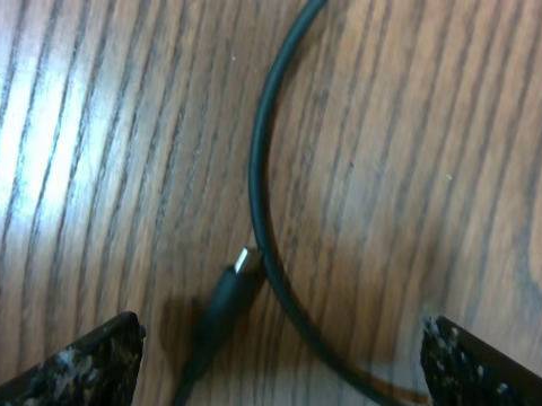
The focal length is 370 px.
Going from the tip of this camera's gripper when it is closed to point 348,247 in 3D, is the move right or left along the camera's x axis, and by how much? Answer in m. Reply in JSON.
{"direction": "right", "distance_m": 0.020}

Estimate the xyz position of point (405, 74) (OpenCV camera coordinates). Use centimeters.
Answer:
(3.8, -3.6, 10.2)

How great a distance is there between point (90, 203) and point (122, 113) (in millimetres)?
26

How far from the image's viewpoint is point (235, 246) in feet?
0.346

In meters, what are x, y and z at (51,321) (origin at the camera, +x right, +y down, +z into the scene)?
(-0.062, 0.034, 0.106)

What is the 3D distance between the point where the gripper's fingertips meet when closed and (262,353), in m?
0.019

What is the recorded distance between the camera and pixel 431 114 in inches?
4.09

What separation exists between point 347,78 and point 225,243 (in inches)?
2.27

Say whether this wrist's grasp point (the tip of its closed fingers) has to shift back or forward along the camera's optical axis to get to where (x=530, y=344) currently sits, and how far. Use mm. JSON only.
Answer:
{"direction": "forward", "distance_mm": 18}

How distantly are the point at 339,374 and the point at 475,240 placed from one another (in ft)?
0.191

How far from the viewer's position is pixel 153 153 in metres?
0.103

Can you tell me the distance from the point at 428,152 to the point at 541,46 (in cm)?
4.5

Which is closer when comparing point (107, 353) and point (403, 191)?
point (107, 353)

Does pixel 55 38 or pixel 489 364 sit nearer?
pixel 489 364

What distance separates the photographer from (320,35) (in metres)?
0.100

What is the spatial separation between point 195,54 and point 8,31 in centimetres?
4.8

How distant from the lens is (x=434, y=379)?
0.276 feet

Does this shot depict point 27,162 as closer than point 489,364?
No

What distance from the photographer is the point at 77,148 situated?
3.99 inches

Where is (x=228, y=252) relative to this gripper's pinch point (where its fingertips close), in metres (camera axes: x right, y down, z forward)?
(-0.015, -0.020, 0.010)

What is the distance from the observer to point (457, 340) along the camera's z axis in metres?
0.076

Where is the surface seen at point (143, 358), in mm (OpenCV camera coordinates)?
(-37, 45, 108)

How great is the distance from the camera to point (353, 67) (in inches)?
4.00

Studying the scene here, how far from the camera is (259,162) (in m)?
0.102

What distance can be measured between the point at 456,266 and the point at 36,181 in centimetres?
12.3
